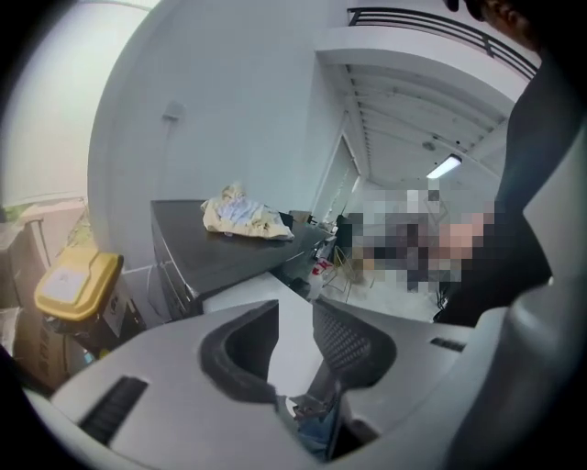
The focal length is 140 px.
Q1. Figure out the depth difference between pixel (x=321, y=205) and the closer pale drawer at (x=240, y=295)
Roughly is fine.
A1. 2.9 m

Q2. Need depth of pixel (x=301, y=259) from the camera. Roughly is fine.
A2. 0.4 m

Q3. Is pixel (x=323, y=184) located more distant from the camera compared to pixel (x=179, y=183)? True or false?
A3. true

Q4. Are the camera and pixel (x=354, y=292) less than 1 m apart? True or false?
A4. false

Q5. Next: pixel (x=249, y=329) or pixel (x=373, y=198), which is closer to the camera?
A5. pixel (x=249, y=329)

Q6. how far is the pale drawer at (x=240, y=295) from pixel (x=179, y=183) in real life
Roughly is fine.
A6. 0.8 m

